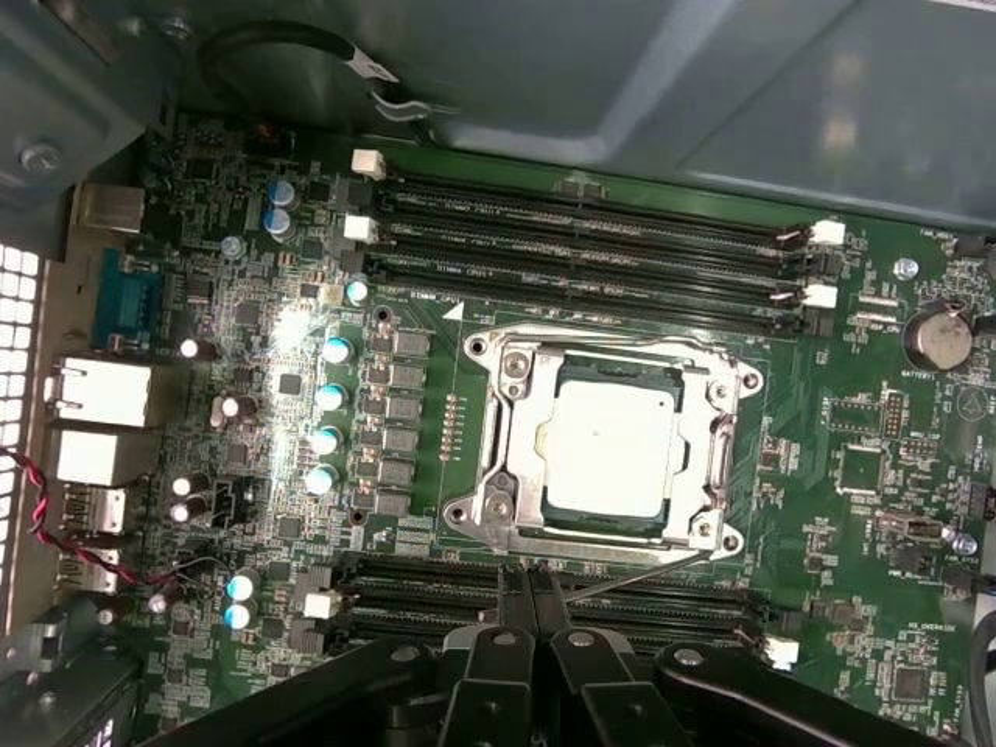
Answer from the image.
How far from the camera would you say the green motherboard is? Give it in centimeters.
around 22 cm
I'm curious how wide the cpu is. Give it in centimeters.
around 4 cm
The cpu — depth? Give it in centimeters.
around 20 cm
